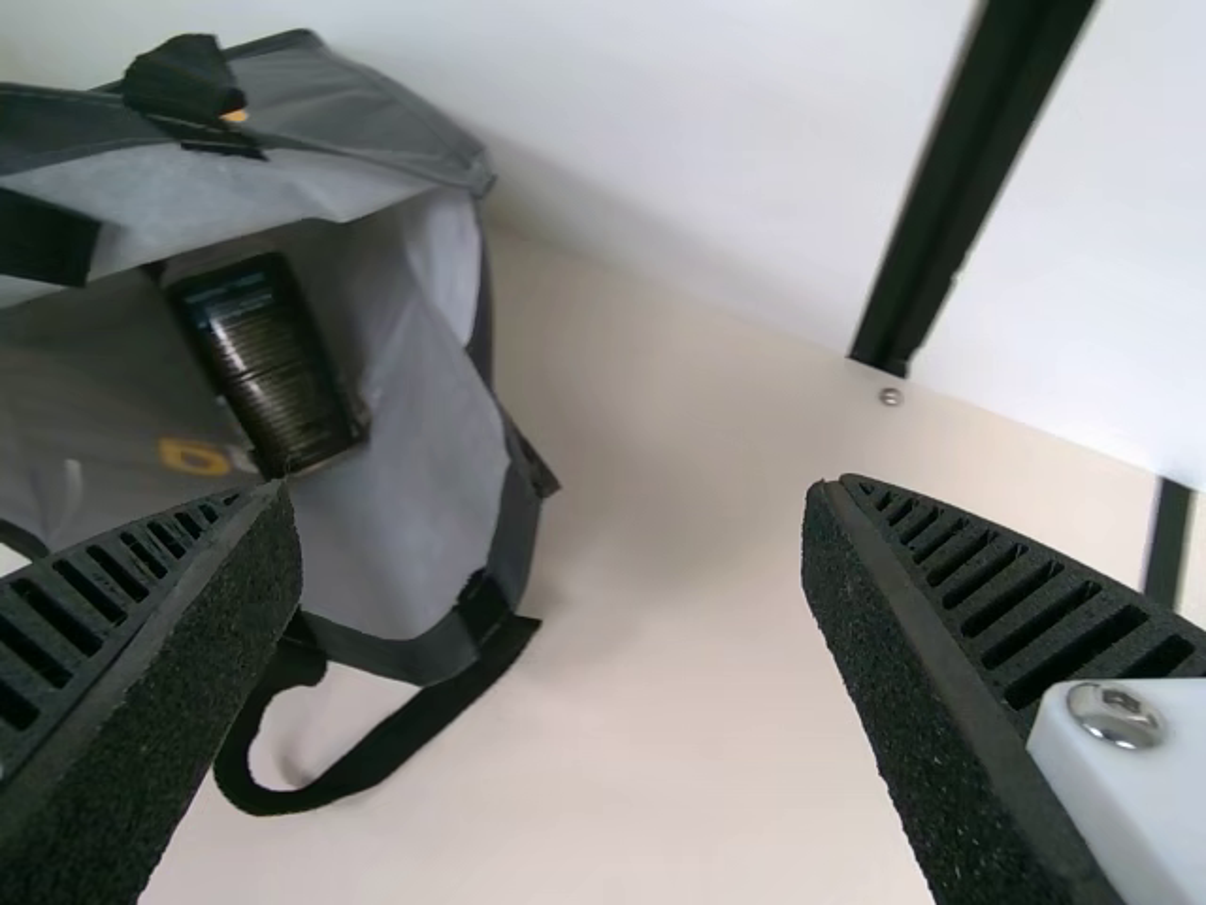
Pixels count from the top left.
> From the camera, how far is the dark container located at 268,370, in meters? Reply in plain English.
The dark container located at 268,370 lies at roughly 0.394m from the camera.
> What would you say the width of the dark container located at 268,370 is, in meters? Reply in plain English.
In reality, the dark container located at 268,370 is 0.060m wide.
